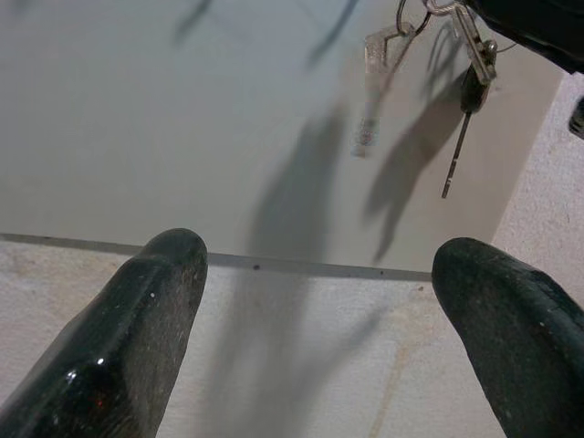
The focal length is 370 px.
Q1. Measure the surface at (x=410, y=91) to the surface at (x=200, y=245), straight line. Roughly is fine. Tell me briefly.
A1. ~6 inches

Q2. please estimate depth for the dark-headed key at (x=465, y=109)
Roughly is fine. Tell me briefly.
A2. Approximately 8 inches.

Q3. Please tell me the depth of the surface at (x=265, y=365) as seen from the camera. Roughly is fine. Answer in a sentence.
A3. It's about 10 inches away.

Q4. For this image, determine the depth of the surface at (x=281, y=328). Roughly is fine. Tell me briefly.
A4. 10 inches from the camera.

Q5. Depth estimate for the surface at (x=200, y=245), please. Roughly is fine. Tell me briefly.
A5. Around 4 inches.

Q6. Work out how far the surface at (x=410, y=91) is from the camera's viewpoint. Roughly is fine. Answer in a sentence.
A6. Its depth is about 8 inches.

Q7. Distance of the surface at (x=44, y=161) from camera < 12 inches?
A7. yes

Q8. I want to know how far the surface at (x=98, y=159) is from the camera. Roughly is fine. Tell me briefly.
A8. Around 7 inches.

